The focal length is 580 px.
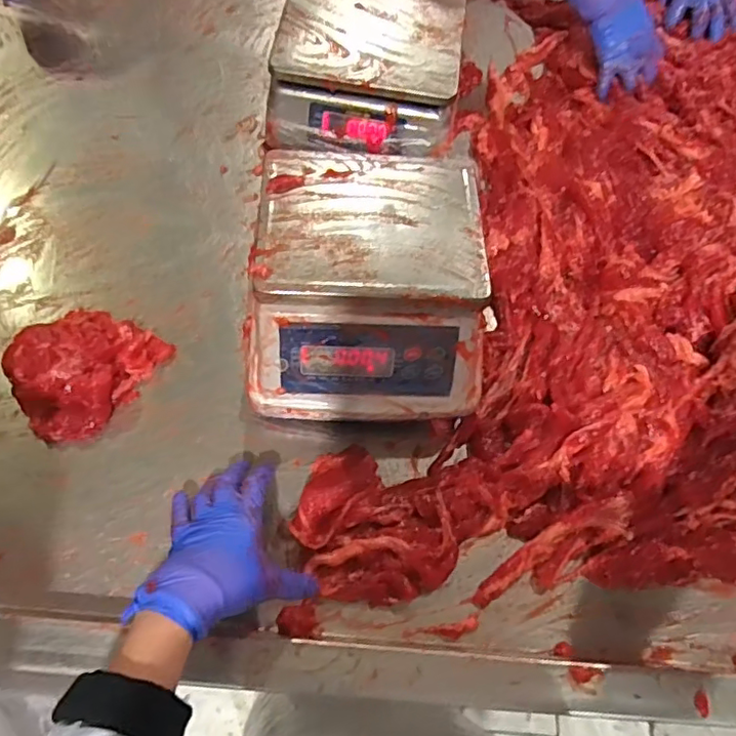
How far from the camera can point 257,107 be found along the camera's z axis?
79.6 centimetres

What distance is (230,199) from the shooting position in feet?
2.412

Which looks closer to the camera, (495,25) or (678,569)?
(678,569)

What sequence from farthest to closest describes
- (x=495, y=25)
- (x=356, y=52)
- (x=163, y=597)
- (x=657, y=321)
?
1. (x=495, y=25)
2. (x=356, y=52)
3. (x=657, y=321)
4. (x=163, y=597)

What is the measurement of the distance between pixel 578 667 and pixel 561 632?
0.047 metres

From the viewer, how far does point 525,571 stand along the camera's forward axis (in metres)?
0.539

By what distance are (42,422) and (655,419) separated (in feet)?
1.987

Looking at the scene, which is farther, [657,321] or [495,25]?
[495,25]

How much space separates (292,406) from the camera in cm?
56.2

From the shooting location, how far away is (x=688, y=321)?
0.608m

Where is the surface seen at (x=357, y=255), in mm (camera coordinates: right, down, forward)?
(-10, -100, 518)

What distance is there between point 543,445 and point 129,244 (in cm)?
52.3

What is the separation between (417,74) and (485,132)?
0.144 m

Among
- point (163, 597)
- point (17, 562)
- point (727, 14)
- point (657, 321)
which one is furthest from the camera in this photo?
point (727, 14)

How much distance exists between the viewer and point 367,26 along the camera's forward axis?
70.4cm

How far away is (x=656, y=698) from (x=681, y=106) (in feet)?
2.289

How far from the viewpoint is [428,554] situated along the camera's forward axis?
0.532 m

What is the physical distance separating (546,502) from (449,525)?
10.9 cm

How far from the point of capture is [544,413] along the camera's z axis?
59.3cm

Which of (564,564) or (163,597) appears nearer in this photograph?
(163,597)

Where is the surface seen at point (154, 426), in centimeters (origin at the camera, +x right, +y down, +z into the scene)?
(-21.7, 6.0, 59.1)

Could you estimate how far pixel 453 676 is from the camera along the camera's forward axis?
1.561 ft

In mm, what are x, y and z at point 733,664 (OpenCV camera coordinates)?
(329, 267, 525)
